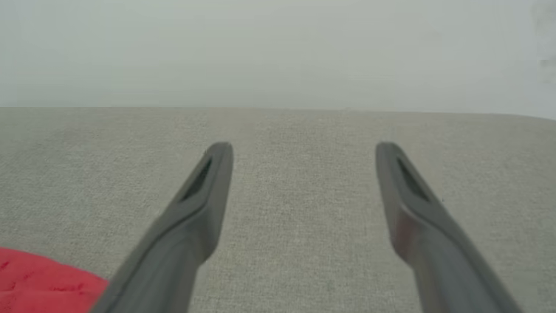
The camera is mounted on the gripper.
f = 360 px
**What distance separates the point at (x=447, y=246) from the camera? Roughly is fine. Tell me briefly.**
Depth: 7 cm.

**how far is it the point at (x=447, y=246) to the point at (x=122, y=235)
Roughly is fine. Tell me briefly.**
About 30 cm, straight-line.

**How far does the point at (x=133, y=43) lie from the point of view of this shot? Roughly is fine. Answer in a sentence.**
I'd say 69 cm.

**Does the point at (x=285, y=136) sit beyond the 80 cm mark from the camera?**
No.

